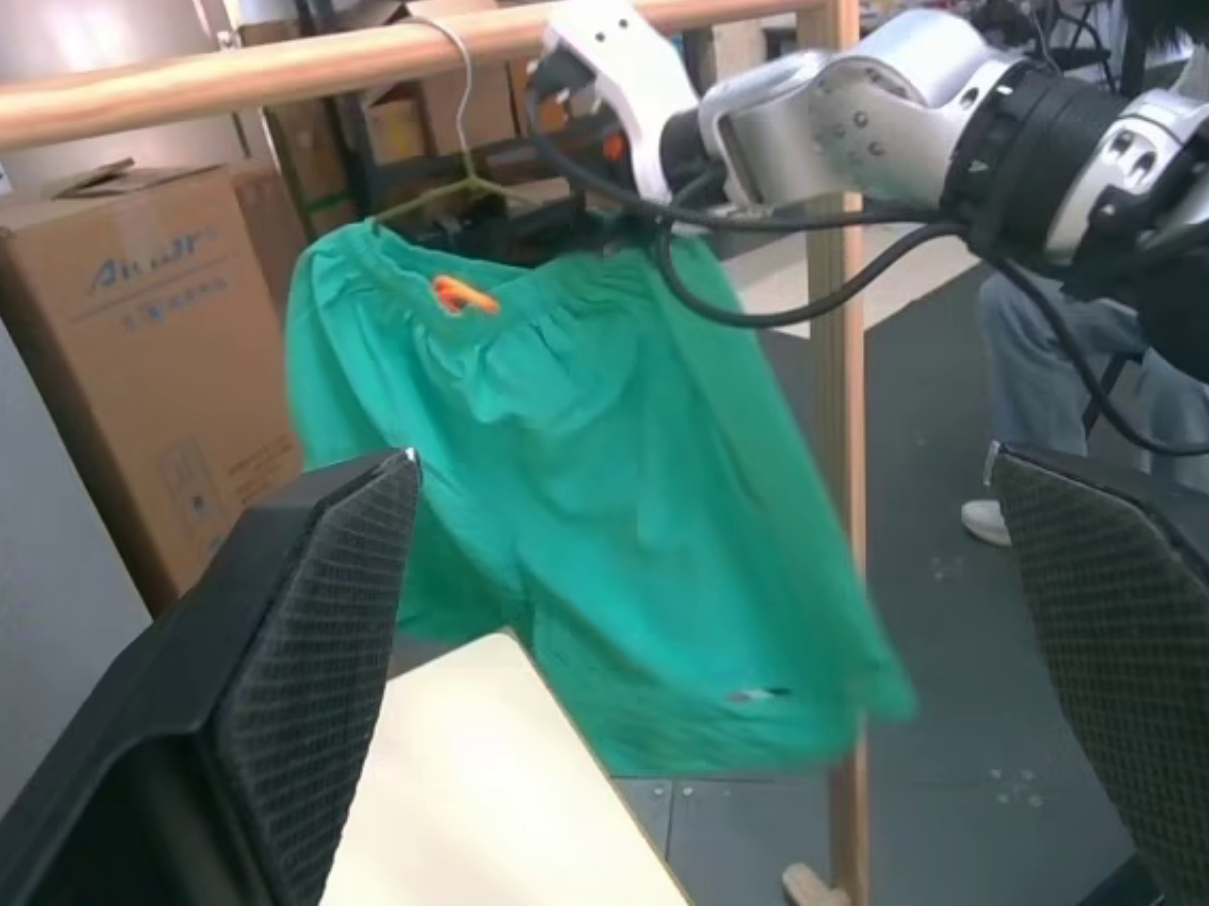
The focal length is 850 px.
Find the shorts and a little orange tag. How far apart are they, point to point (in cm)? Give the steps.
Shorts: at (598, 502), depth ≈ 48.6 cm
Little orange tag: at (459, 290), depth ≈ 47.2 cm
Gap across the image ≈ 14.2 cm
Depth gap = 48.6 - 47.2 = 1.4 cm
Straight-line distance = sqrt(gap across the image^2 + depth gap^2) = sqrt(14.2^2 + 1.4^2) = 14.3 cm
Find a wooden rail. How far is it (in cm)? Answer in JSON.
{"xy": [276, 73], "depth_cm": 38.8}
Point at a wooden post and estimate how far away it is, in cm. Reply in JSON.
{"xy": [843, 416], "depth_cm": 66.0}
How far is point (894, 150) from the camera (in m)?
0.306
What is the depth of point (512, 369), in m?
0.475
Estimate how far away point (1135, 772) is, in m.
0.075
